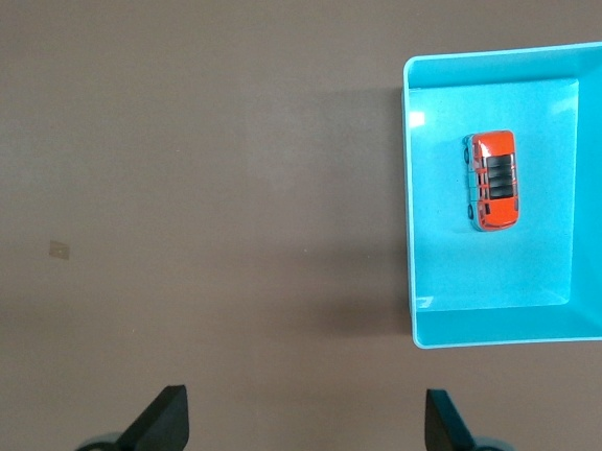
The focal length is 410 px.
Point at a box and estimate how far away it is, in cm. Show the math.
Position in the image: (596, 188)
Opposite edges: (521, 50), (533, 341)
Size in the image = √((533 - 521)² + (341 - 50)²) = 291 px
True size ≈ 31.7 cm
Depth = focal length × true size / size in the image = 410 × 31.7 / 291 = 44.7 cm
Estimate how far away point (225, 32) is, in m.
0.51
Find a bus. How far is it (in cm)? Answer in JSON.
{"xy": [493, 181], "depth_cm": 47.5}
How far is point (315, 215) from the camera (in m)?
0.54
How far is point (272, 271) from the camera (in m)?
0.56
